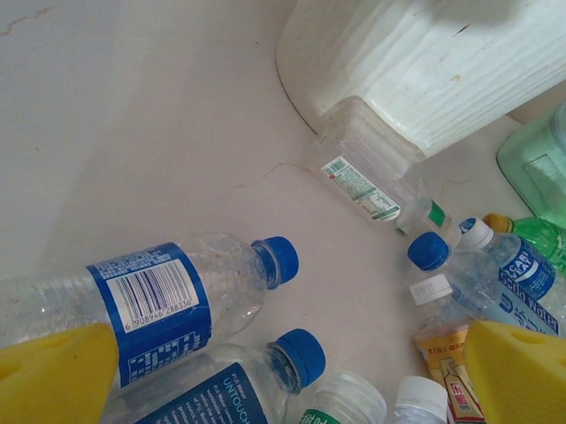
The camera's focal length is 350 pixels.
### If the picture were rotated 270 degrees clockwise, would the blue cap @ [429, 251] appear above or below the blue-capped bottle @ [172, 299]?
above

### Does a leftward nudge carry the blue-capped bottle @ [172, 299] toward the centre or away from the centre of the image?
away from the centre

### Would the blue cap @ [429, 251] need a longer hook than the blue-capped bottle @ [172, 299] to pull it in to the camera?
yes

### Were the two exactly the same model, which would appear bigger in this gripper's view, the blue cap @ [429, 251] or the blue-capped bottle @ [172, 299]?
the blue-capped bottle

